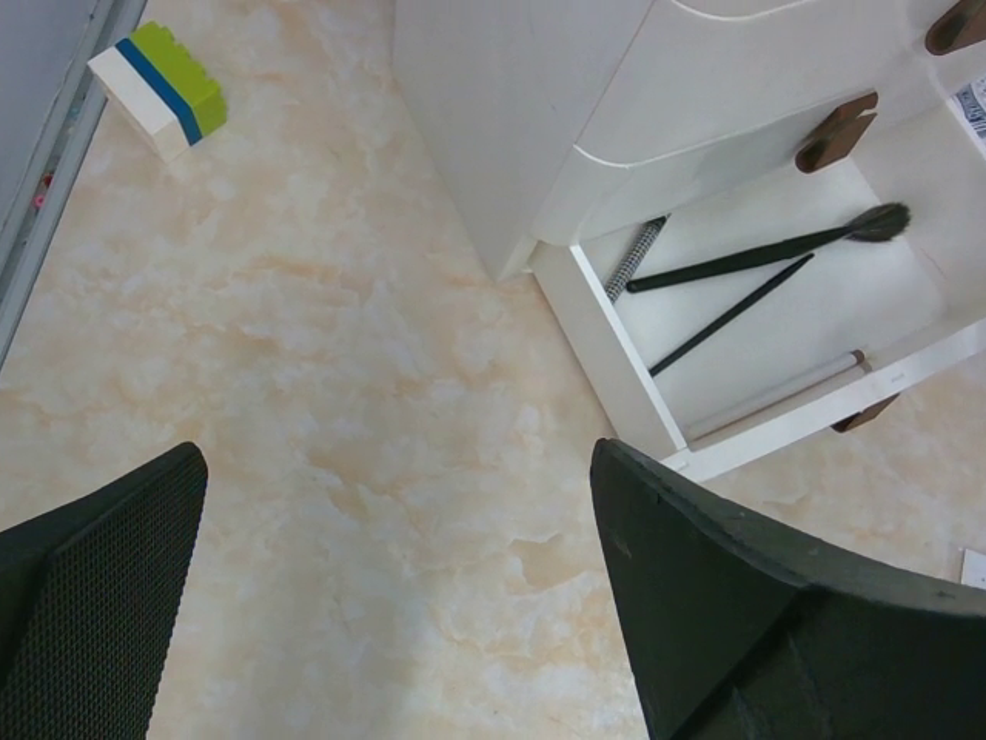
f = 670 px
Q1. If you covered the half of the photo that does show the part of the bottom drawer at (915, 299), which half would stay visible, left or right?
A1. Left.

Q2. Is the gripper's left side, from the camera's view, the side facing the sponge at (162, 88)?
A2. Yes.

